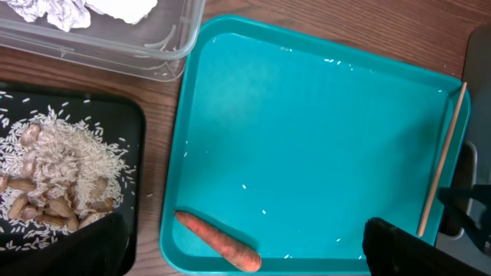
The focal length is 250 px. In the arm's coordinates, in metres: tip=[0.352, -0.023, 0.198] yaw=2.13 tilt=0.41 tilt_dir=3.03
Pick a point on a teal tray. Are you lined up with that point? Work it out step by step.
Teal tray: pixel (312, 122)
Where the gripper would land: (201, 144)
Offset right in the picture ≈ 0.142 m
Offset up in the picture ≈ 0.023 m
Picture right, in the arm's axes = (cos(yaw), sin(yaw)) = (cos(2.13), sin(2.13)) = (-0.531, 0.848)
Picture up, in the arm's axes = (-sin(yaw), cos(yaw)) = (-0.848, -0.531)
Move = offset right × picture right + offset up × picture up = 0.142 × (-0.531, 0.848) + 0.023 × (-0.848, -0.531) = (-0.095, 0.108) m
Goal = tip + move = (0.352, -0.023) + (-0.095, 0.108) = (0.257, 0.085) m
Length of the move = √((-0.095)² + 0.108²) = 0.144 m
Lined up (within 0.02 m)? 0.144 ≥ 0.02, so no
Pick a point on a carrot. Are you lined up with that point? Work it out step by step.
Carrot: pixel (241, 256)
Where the gripper would land: (201, 144)
Offset right in the picture ≈ 0.043 m
Offset up in the picture ≈ -0.134 m
Picture right, in the arm's axes = (cos(yaw), sin(yaw)) = (cos(2.13), sin(2.13)) = (-0.531, 0.848)
Picture up, in the arm's axes = (-sin(yaw), cos(yaw)) = (-0.848, -0.531)
Move = offset right × picture right + offset up × picture up = 0.043 × (-0.531, 0.848) + (-0.134) × (-0.848, -0.531) = (0.091, 0.108) m
Goal = tip + move = (0.352, -0.023) + (0.091, 0.108) = (0.443, 0.085) m
Length of the move = √(0.091² + 0.108²) = 0.141 m
Lined up (within 0.02 m)? 0.141 ≥ 0.02, so no
